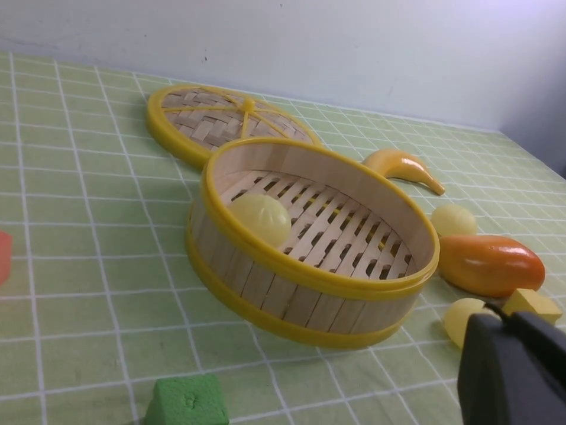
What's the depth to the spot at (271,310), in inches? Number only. 15.4
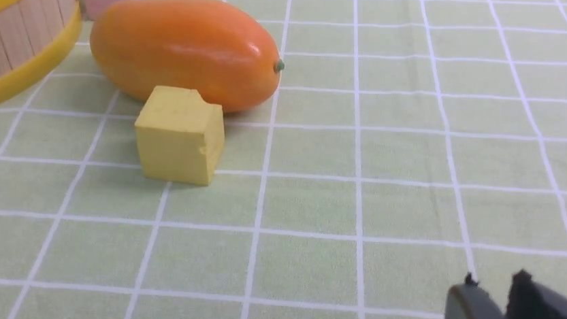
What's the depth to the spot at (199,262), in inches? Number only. 10.8
